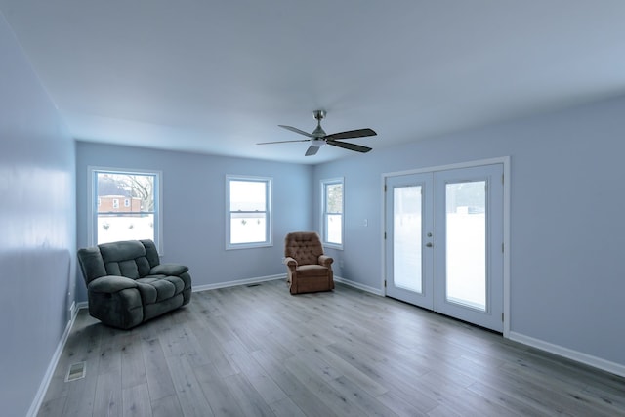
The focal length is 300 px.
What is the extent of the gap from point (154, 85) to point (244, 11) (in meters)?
1.34

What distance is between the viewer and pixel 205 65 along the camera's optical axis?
2.19m

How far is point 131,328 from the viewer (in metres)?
3.72

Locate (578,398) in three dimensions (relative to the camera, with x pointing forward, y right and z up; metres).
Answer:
(2.37, 2.11, -1.51)

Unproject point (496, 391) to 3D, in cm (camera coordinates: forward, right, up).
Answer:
(246, 152, -151)

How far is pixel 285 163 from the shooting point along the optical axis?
6504 mm

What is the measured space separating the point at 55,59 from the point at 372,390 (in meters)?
3.46

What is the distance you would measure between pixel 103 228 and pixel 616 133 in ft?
21.4

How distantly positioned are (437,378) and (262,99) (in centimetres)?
300

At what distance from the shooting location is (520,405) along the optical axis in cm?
227

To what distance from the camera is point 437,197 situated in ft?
14.0

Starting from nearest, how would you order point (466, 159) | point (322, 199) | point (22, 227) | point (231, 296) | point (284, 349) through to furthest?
1. point (22, 227)
2. point (284, 349)
3. point (466, 159)
4. point (231, 296)
5. point (322, 199)

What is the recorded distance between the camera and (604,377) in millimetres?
2670

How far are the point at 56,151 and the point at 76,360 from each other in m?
2.09

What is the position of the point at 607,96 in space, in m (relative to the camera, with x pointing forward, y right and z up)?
(2.73, 2.71, 1.03)

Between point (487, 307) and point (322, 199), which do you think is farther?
point (322, 199)

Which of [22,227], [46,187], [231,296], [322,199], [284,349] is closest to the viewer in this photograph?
[22,227]

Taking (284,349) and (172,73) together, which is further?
(284,349)

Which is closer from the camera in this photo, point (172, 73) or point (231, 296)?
point (172, 73)

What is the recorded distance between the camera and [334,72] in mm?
2293

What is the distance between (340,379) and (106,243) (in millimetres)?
3762

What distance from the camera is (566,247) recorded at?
9.99 ft

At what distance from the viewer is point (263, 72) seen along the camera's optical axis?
2291 mm
